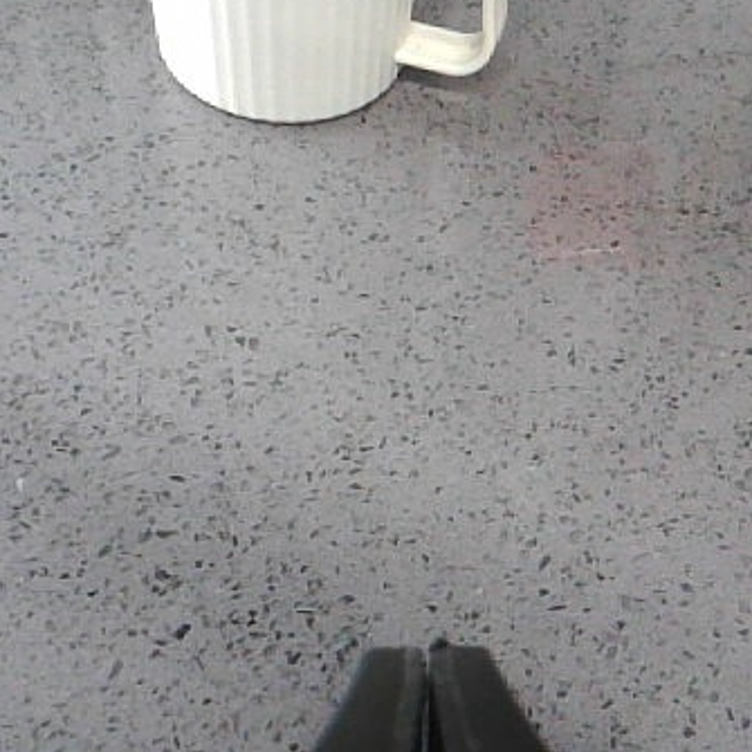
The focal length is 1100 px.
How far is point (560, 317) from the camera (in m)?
0.29
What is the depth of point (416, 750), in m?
0.09
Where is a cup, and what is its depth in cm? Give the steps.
Location: (290, 37)
Edge pixels: (158, 35), (499, 35)
Size in pixels = 499 - 158 = 341 px
Physical size ≈ 9.8 cm
Depth = focal length · physical size / size in pixels = 1100 · 9.8 / 341 = 31.6 cm
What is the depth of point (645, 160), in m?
0.33
